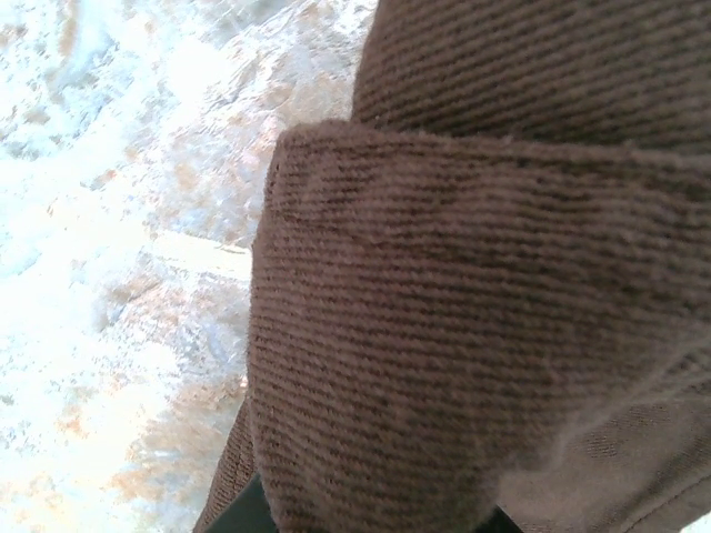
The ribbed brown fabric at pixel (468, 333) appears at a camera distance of 5.4 centimetres.
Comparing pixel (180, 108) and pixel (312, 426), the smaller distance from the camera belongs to pixel (312, 426).
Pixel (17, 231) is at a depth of 16.3 centimetres.
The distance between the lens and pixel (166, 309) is 17.5 centimetres.
